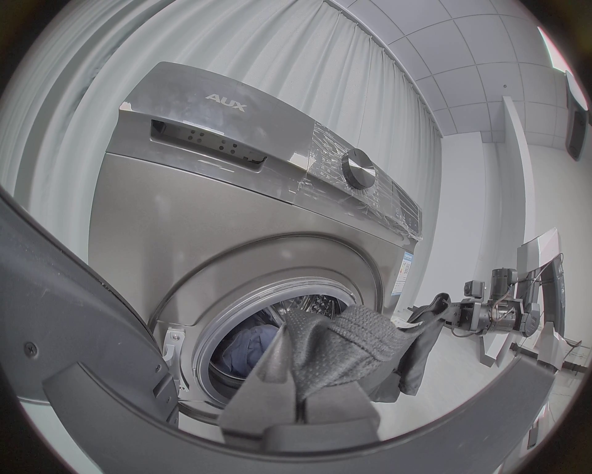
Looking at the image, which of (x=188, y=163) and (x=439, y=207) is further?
(x=439, y=207)

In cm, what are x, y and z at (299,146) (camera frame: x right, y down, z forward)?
(0.5, -10.3, 16.9)

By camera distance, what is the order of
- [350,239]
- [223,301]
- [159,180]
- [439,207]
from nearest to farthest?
[159,180], [223,301], [350,239], [439,207]

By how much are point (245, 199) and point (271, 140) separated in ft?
0.226

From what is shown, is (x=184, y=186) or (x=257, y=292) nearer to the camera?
(x=184, y=186)

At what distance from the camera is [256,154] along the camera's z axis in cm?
14.9

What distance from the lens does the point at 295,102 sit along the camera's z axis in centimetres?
71.1

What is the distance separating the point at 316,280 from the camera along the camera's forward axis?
229 mm

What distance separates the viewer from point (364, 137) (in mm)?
977

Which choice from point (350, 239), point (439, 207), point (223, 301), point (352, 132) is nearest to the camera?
point (223, 301)

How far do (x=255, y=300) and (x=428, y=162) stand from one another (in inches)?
98.44

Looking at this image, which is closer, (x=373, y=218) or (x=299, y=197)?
(x=299, y=197)

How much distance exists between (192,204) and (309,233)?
0.451ft

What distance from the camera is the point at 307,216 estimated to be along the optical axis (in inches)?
7.63

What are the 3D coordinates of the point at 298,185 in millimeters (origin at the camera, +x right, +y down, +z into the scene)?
(4, -58, 180)

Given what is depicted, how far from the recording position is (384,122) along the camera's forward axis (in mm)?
1064

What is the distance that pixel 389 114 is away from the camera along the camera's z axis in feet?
3.581

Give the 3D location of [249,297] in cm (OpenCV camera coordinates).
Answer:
(-5.6, 7.5, 18.4)

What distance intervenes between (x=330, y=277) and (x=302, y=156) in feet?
0.594

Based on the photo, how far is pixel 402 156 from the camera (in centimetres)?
124.7

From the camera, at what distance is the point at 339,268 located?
0.825 ft

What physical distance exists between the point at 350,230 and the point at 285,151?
0.143 m

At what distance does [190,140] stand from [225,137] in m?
0.035
